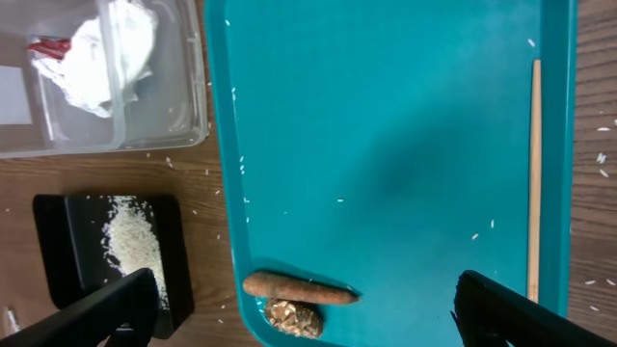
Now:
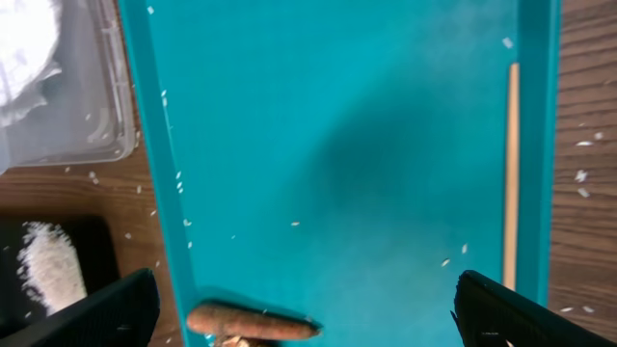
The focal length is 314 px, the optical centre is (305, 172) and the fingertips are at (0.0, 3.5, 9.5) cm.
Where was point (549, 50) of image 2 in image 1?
[567, 48]
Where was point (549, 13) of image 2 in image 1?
[567, 17]
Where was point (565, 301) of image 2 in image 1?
[588, 274]
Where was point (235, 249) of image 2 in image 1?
[287, 225]
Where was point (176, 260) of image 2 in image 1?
[236, 233]
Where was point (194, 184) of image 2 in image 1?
[254, 167]
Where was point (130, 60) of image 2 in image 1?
[209, 64]
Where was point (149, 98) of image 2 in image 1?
[222, 95]
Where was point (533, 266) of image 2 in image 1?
[555, 239]
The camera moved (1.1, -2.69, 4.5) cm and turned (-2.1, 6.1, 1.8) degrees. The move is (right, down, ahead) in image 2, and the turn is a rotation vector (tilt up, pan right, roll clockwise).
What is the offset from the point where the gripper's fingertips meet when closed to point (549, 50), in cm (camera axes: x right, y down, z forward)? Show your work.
Match in image 1: (567, 48)
Lens distortion: small
Corrected for the turn = (567, 48) rotated by (2.1, -6.1, -1.8) degrees = (514, 37)
Parallax in x = 514 - 549 = -35 px
Pixels from centre = 514 - 305 = 209 px
Depth = (focal length · move right - pixels from centre · move ahead) / parallax = (314 · 1.1 - 209 · 4.5) / (-35) = (345.4 - 940.5) / (-35) = -595.1 / (-35) = 17.0 cm
Right of the camera = (x - centre x) · depth / focal length = (549 - 305) · 17.0 / 314 = 13.2 cm
Down from the camera = (y - centre y) · depth / focal length = (50 - 172) · 17.0 / 314 = -6.6 cm
From the fingertips = (right, down, depth) - fingertips = (13.2, -6.6, 17.0) - (0.0, 3.5, 9.5) = (13.2, -10.1, 7.5) cm
Between the fingers? no
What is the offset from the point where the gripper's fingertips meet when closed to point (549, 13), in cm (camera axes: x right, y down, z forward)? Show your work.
Match in image 1: (567, 17)
Lens distortion: small
Corrected for the turn = (567, 17) rotated by (2.1, -6.1, -1.8) degrees = (514, 8)
Parallax in x = 514 - 549 = -35 px
Pixels from centre = 514 - 305 = 209 px
Depth = (focal length · move right - pixels from centre · move ahead) / parallax = (314 · 1.1 - 209 · 4.5) / (-35) = (345.4 - 940.5) / (-35) = -595.1 / (-35) = 17.0 cm
Right of the camera ≈ 13.4 cm
Down from the camera ≈ -8.7 cm
From the fingertips = (right, down, depth) - fingertips = (13.4, -8.7, 17.0) - (0.0, 3.5, 9.5) = (13.4, -12.2, 7.5) cm
Between the fingers? no
